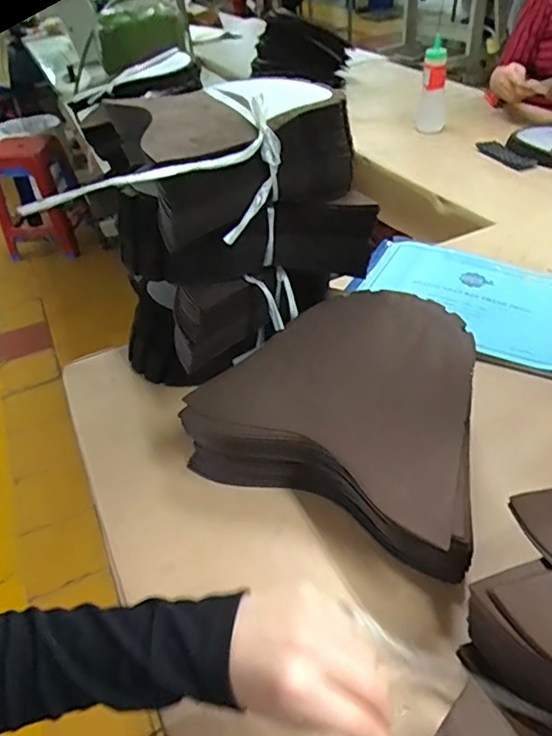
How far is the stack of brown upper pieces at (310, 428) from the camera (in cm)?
52.7
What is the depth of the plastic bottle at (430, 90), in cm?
125.2
